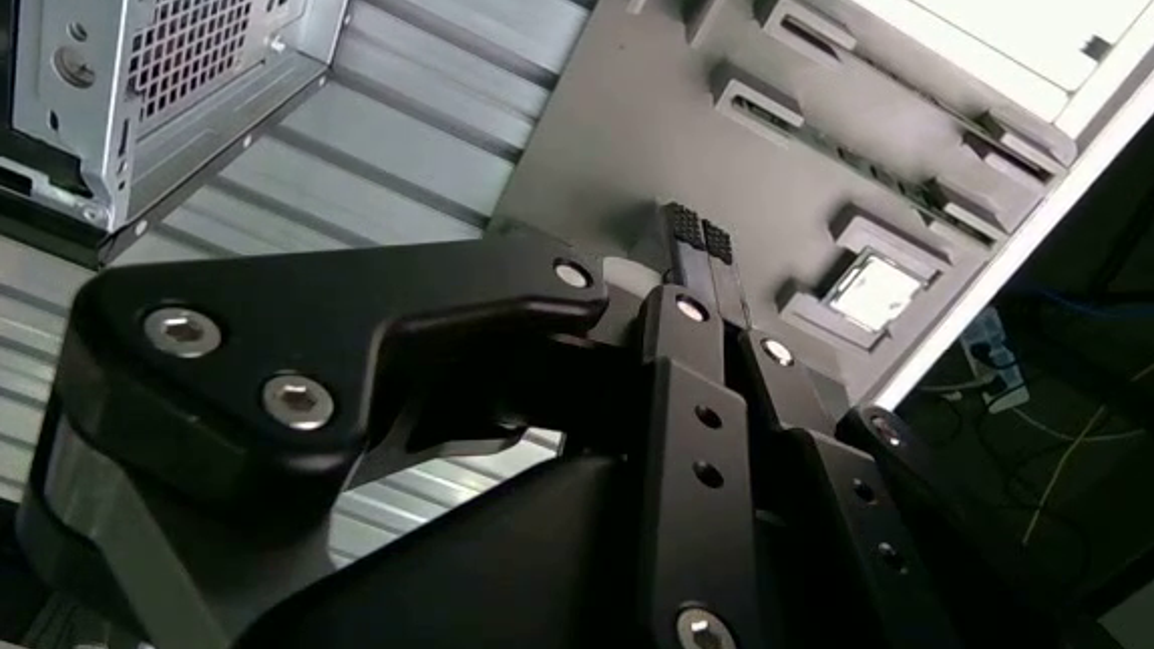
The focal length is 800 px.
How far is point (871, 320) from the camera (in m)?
0.392
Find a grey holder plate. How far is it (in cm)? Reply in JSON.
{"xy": [720, 77], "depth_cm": 33.5}
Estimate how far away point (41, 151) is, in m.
0.196
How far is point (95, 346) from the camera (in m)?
0.066
